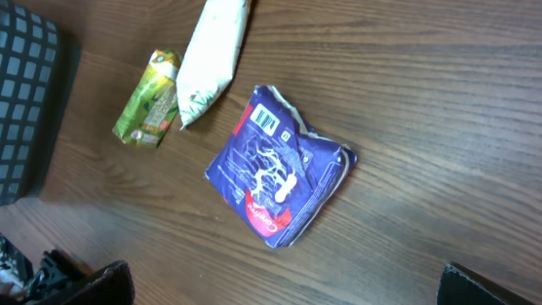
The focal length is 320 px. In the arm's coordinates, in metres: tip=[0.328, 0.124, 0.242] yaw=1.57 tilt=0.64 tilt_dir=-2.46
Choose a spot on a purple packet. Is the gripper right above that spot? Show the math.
Purple packet: pixel (279, 170)
Spot straight below the gripper: (390, 210)
Error right in the image ≈ -0.097 m
Error up in the image ≈ 0.040 m
Image right, in the arm's axes = (cos(yaw), sin(yaw)) = (cos(1.57), sin(1.57)) = (0.001, 1.000)
Image up, in the arm's axes = (-sin(yaw), cos(yaw)) = (-1.000, 0.001)
Move = error right × image right + error up × image up = -0.097 × (0.001, 1.000) + 0.040 × (-1.000, 0.001) = (-0.040, -0.097) m
Goal = tip + move = (0.328, 0.124) + (-0.040, -0.097) = (0.288, 0.027) m
Length of the move = √((-0.040)² + (-0.097)²) = 0.105 m
Lined up (within 0.02 m)? 0.105 ≥ 0.02, so no
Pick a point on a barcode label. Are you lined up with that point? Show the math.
Barcode label: pixel (263, 117)
Spot straight below the gripper: (390, 210)
Error right in the image ≈ -0.116 m
Error up in the image ≈ 0.094 m
Image right, in the arm's axes = (cos(yaw), sin(yaw)) = (cos(1.57), sin(1.57)) = (0.001, 1.000)
Image up, in the arm's axes = (-sin(yaw), cos(yaw)) = (-1.000, 0.001)
Move = error right × image right + error up × image up = -0.116 × (0.001, 1.000) + 0.094 × (-1.000, 0.001) = (-0.094, -0.116) m
Goal = tip + move = (0.328, 0.124) + (-0.094, -0.116) = (0.234, 0.008) m
Length of the move = √((-0.094)² + (-0.116)²) = 0.149 m
Lined up (within 0.02 m)? 0.149 ≥ 0.02, so no
